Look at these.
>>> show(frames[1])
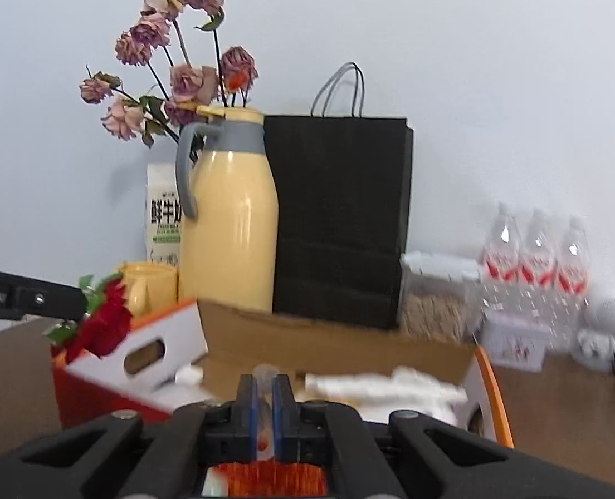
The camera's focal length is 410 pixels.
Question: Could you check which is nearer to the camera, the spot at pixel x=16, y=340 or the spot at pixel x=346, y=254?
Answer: the spot at pixel x=16, y=340

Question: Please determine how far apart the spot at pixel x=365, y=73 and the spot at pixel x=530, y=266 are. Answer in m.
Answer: 0.432 metres

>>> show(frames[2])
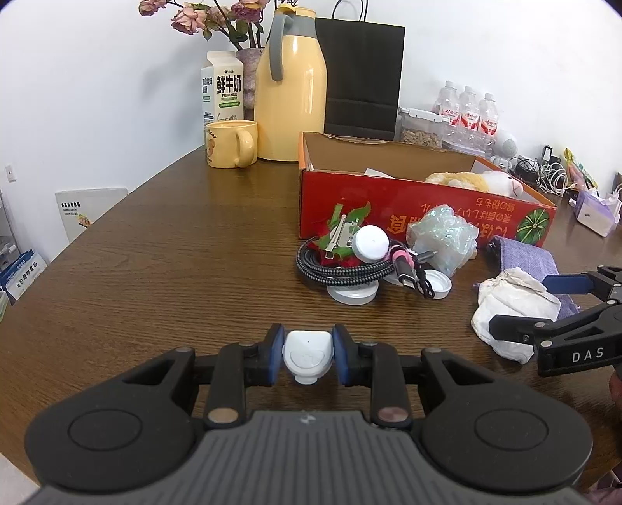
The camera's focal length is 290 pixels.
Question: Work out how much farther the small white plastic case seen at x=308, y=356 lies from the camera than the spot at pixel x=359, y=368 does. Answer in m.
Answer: 0.025 metres

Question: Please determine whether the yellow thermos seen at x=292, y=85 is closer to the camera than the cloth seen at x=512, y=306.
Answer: nope

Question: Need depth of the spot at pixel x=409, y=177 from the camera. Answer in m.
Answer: 0.480 metres

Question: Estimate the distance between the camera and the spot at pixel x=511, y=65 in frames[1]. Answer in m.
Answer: 0.607 metres

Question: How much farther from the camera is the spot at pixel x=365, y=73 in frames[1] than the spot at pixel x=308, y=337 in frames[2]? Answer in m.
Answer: 0.570 metres

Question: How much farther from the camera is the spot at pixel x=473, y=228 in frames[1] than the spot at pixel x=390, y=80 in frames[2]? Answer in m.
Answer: 0.123 metres

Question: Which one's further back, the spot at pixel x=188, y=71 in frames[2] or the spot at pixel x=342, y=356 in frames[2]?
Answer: the spot at pixel x=188, y=71 in frames[2]

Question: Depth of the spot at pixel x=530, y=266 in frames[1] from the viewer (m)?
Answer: 0.590 metres

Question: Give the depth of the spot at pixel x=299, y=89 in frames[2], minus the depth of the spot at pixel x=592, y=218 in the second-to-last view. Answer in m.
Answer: -0.132 metres

